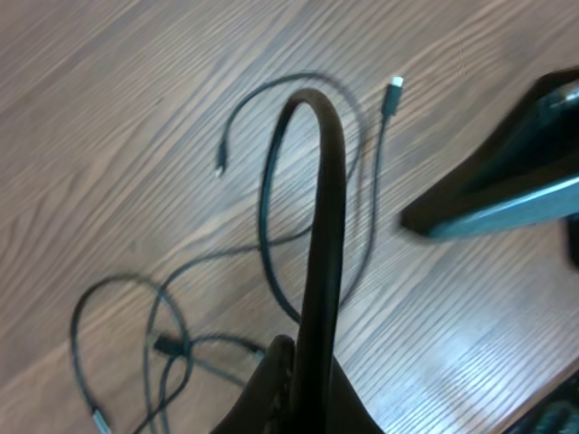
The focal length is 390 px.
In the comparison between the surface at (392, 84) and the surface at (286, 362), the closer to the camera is the surface at (286, 362).
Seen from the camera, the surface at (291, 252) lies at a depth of sixteen inches.
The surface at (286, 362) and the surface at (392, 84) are fifteen inches apart.
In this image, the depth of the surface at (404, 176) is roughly sixteen inches.
